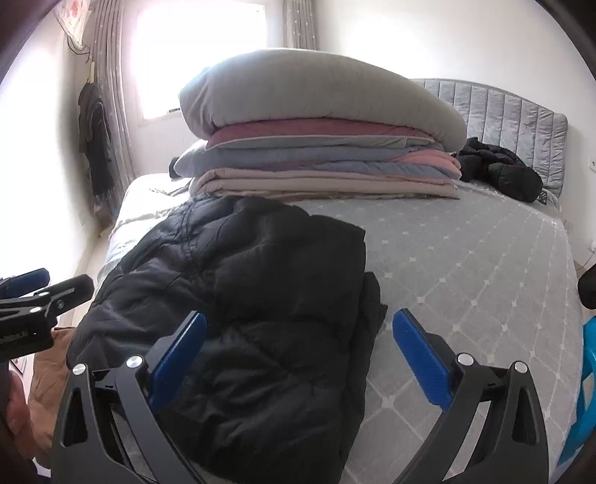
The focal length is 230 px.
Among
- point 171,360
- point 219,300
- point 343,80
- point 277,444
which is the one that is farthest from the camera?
point 343,80

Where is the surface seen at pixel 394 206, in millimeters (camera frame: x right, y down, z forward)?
(272, -123, 604)

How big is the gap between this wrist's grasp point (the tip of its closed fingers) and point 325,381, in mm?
71

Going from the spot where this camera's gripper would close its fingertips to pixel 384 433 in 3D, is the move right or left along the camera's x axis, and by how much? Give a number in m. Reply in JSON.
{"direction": "right", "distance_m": 0.082}

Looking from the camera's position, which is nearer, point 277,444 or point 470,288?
point 277,444

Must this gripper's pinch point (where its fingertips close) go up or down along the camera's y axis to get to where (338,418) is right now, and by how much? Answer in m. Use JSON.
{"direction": "down", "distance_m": 0.080}

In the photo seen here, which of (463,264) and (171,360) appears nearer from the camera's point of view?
(171,360)

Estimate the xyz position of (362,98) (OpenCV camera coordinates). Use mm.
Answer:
(180, -428, 524)

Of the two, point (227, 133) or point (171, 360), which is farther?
point (227, 133)

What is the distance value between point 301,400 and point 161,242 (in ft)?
0.79

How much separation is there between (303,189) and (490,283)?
1.710 feet

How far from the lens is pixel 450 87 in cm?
106.9

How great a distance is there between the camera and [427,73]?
4.044 feet

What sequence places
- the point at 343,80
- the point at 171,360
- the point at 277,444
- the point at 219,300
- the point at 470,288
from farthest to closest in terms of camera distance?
the point at 343,80 → the point at 470,288 → the point at 219,300 → the point at 277,444 → the point at 171,360

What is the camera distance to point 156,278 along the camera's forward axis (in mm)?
199

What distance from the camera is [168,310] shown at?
0.575ft

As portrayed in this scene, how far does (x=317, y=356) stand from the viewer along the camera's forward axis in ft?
0.56

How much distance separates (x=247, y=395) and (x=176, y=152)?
237.0 centimetres

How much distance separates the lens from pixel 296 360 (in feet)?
0.54

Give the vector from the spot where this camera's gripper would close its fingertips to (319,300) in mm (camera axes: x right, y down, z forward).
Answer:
(18, 9, 78)

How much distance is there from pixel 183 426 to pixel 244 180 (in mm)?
608

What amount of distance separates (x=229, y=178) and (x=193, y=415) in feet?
2.02

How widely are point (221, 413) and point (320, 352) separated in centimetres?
9.2

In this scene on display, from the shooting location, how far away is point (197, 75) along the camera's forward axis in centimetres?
47.0

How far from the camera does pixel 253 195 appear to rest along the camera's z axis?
2.044ft

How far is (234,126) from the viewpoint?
0.56 m

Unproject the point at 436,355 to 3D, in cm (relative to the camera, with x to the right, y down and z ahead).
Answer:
(5.3, 4.1, 7.0)
